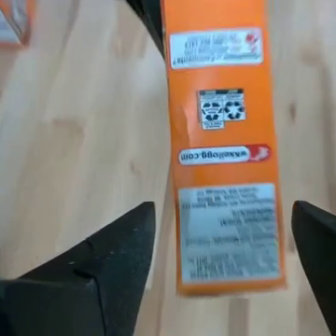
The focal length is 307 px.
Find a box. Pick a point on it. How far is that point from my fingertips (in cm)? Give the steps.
Where the fingertips would meet: pixel (230, 219), depth ≈ 10.9 cm
Box: pixel (223, 140), depth ≈ 11.6 cm
Forward = object depth − fingertip depth = 11.6 − 10.9 = 0.7 cm
Right of the fingertips ≈ -0.2 cm
Down from the fingertips ≈ -2.9 cm
Straight-line distance = √(forward² + right² + down²) = √(0.7² + (-0.2)² + (-2.9)²) = 3.0 cm
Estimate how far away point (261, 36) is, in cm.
12.1
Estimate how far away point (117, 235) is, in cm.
7.8
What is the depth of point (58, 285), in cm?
4.7
